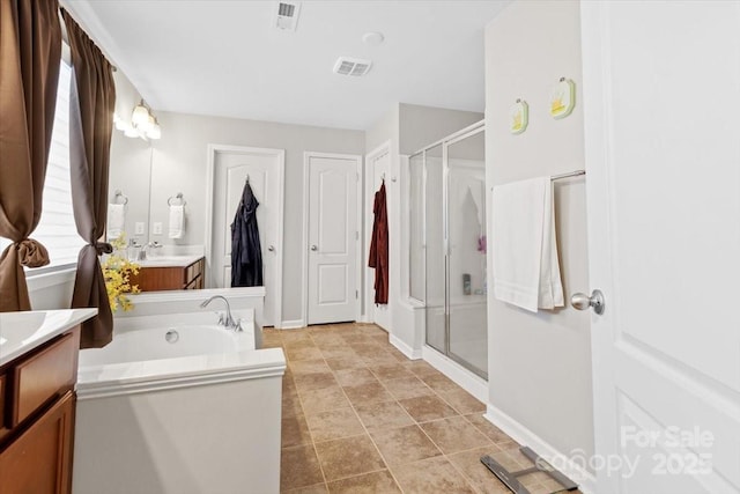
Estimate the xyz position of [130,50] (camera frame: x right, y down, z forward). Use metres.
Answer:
(-1.73, -1.42, 2.49)

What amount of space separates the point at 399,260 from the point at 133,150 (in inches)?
105

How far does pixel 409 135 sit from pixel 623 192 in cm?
289

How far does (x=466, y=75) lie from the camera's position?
289 centimetres

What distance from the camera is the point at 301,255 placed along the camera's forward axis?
4156mm

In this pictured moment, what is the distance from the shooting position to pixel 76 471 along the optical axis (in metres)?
1.05

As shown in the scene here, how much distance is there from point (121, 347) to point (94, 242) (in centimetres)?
68

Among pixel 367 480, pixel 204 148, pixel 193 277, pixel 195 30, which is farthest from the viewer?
pixel 204 148

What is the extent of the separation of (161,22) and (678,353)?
2.94 meters

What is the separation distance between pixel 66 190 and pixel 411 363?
2.70 metres

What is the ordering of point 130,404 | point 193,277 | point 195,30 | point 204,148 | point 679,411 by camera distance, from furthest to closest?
point 204,148
point 193,277
point 195,30
point 130,404
point 679,411

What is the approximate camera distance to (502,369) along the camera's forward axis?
200cm

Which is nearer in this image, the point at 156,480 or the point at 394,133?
the point at 156,480

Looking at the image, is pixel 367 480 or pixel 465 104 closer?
pixel 367 480

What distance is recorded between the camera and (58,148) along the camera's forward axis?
1912 millimetres

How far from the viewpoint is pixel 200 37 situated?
2.36 meters

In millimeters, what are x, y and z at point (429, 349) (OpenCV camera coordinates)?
(523, 904, 3039)

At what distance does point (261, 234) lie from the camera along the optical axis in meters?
4.07

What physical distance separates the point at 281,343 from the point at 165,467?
243 cm

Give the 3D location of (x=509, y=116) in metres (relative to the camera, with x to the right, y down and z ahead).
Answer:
(0.78, -0.73, 1.93)

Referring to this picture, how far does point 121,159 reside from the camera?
9.48 ft

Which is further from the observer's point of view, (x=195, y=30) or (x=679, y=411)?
(x=195, y=30)

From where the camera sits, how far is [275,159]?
4.11 m
